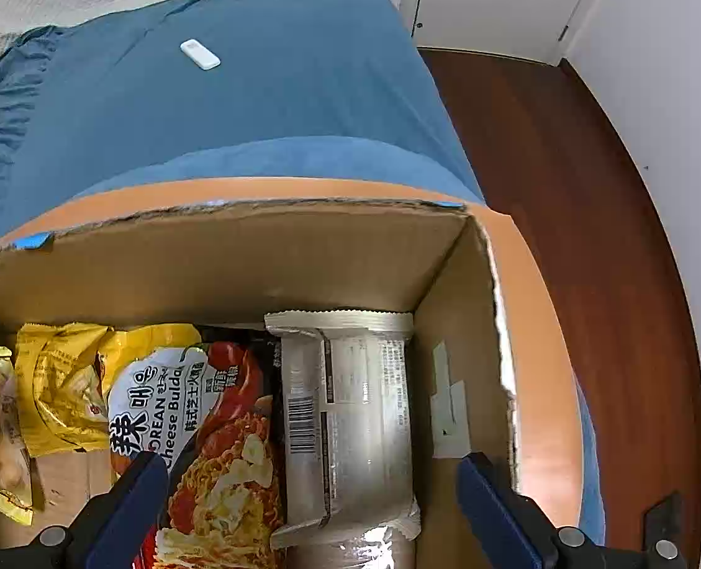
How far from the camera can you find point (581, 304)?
1.088 m

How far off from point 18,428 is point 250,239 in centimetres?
19.9

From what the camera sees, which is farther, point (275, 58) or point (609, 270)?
point (609, 270)

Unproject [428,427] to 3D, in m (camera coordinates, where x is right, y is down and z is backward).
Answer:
(0.036, 0.062, -0.160)

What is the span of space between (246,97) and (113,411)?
28.36 inches

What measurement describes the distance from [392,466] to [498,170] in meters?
1.271

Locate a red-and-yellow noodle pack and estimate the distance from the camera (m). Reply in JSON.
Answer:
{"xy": [202, 461], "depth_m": 0.144}

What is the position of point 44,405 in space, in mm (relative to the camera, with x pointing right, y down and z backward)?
(-152, 55, -140)

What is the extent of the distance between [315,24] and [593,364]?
48.77 inches

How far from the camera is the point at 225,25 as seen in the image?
0.797m

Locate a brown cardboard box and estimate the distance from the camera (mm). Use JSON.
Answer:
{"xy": [462, 275], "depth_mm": 135}

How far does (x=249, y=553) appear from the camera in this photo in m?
0.132

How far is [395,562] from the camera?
0.155 meters

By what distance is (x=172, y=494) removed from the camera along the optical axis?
0.450ft

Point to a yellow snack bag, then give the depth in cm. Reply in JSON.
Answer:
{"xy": [64, 387], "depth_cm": 15.6}

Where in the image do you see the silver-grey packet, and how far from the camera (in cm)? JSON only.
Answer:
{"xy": [349, 417], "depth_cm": 15.3}

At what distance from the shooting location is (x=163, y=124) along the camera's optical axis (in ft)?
2.252

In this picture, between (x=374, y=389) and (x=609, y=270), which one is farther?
(x=609, y=270)

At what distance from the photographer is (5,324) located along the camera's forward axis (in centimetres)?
16.2

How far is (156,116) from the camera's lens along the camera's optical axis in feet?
2.274
